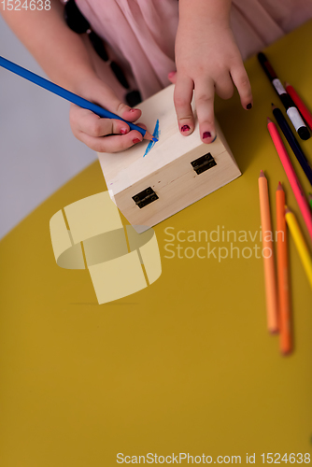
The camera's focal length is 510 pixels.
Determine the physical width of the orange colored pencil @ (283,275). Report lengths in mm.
9 mm
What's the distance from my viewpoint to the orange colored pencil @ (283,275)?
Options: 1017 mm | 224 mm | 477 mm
477 mm
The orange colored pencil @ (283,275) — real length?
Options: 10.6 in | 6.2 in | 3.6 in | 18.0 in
6.2 in
